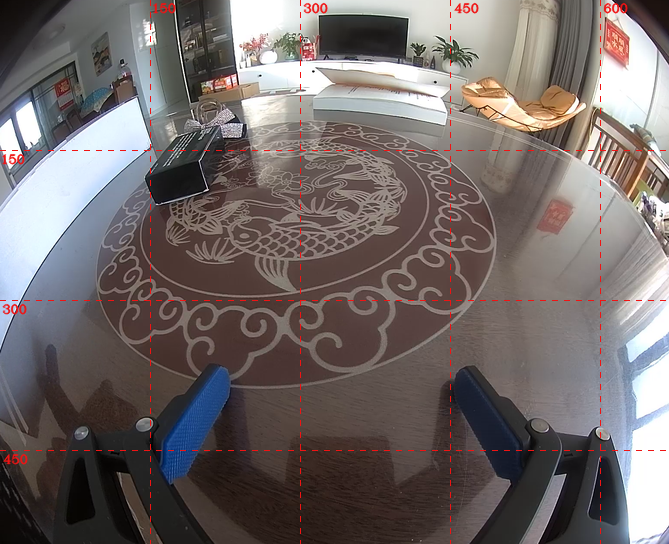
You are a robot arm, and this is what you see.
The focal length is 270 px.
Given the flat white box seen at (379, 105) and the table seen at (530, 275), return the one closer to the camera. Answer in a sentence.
Of the flat white box seen at (379, 105) and the table seen at (530, 275), the one in front from the camera's view is the table.
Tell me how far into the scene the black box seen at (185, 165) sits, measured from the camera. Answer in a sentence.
The z-distance from the camera to the black box seen at (185, 165) is 18.7 cm.
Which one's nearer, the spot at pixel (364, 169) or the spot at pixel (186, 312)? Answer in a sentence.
Weighing the spot at pixel (364, 169) against the spot at pixel (186, 312) for camera distance, the nearer is the spot at pixel (186, 312).
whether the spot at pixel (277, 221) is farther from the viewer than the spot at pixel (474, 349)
yes
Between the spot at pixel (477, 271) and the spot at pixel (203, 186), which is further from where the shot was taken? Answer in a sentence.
In this photo, of the spot at pixel (203, 186) and the spot at pixel (477, 271), the more distant one is the spot at pixel (203, 186).
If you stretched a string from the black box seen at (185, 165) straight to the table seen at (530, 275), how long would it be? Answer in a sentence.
Taking depth into account, the black box seen at (185, 165) and the table seen at (530, 275) are 28.0 cm apart.
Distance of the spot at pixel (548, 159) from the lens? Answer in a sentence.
Measured from the camera, the spot at pixel (548, 159) is 30.7 cm away.
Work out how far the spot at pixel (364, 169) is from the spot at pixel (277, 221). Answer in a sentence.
The segment joining the spot at pixel (364, 169) and the spot at pixel (277, 221) has a length of 9.7 cm.
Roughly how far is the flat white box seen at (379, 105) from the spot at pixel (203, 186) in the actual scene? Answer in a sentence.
The spot at pixel (203, 186) lies at a distance from the flat white box seen at (379, 105) of about 28.3 cm.
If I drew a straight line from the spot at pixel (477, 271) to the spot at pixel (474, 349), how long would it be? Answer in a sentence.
Going straight from the spot at pixel (477, 271) to the spot at pixel (474, 349) covers 5.4 cm.
